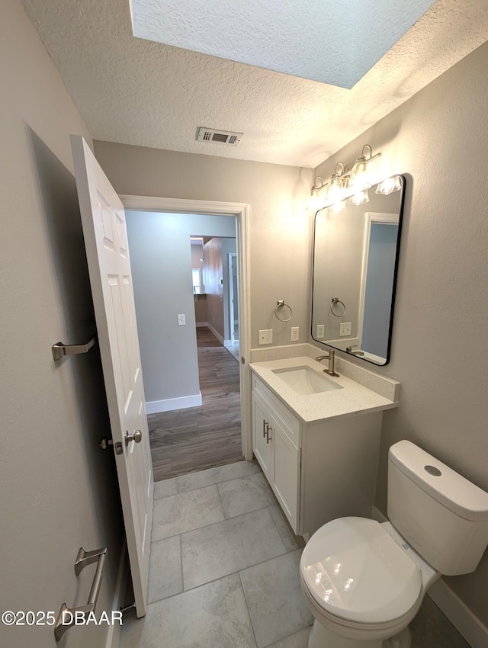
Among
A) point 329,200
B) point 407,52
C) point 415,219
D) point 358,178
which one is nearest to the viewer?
point 407,52

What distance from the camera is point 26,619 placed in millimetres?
511

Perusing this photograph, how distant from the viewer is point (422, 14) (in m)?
0.81

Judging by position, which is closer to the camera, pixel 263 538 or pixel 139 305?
pixel 263 538

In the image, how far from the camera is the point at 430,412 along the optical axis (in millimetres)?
1173

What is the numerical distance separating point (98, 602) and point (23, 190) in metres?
1.45

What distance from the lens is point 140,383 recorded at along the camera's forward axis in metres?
1.63

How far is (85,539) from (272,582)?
1.00 m

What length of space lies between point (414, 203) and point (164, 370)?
2.70 m

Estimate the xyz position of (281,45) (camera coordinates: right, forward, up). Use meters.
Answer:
(0.16, 1.03, 1.15)

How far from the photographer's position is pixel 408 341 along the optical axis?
126 cm

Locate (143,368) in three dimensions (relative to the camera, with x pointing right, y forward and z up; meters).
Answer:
(-1.14, 2.81, -0.51)

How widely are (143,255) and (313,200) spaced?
1766 mm

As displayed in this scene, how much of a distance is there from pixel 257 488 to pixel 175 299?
1989 mm

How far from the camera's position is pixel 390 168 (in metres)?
1.30

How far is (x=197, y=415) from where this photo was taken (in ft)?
9.43

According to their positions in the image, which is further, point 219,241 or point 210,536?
point 219,241

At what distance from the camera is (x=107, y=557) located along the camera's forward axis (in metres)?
1.13

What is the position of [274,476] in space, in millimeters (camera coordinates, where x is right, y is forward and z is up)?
(204, 1677, -1035)

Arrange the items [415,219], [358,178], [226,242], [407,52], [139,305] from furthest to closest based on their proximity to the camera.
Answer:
[226,242] → [139,305] → [358,178] → [415,219] → [407,52]

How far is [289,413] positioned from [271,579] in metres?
0.85

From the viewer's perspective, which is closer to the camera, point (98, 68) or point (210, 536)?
point (98, 68)

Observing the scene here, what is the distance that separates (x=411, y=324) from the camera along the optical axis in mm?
1238
